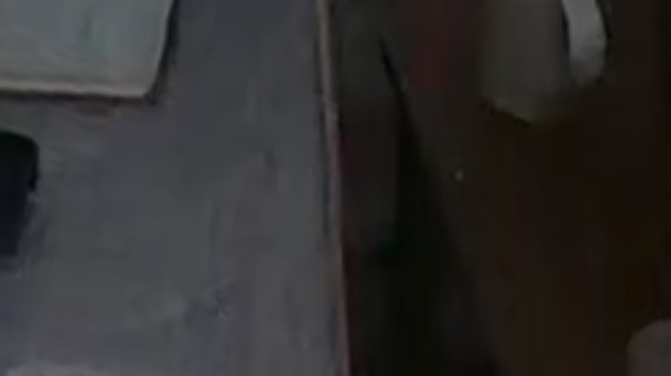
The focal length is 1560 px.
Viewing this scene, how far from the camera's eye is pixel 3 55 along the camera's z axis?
620 millimetres

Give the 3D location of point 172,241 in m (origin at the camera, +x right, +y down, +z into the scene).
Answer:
(-0.058, 0.019, 0.559)

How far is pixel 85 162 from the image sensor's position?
57.7 cm

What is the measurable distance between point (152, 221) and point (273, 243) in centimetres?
4.5

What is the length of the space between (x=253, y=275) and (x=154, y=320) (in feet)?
0.12

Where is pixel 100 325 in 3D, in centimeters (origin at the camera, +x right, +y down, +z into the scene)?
(-8.0, 4.7, 53.8)

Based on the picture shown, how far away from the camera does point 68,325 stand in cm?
53.8

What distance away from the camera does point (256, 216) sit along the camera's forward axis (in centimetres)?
56.8

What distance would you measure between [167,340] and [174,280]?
2.2 cm

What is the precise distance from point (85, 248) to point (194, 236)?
3.8cm

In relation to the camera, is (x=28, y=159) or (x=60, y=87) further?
(x=60, y=87)

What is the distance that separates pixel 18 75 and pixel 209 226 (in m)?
0.11

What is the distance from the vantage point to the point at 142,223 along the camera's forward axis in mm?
565

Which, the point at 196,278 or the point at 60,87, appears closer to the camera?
the point at 196,278

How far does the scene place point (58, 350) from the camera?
0.53 meters

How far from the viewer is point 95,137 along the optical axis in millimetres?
589

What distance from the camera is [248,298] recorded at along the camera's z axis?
54.7cm

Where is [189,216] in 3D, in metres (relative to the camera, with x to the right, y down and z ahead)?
(-0.053, 0.010, 0.565)

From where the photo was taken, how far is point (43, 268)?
1.789 ft

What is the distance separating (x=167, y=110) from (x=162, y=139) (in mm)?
19
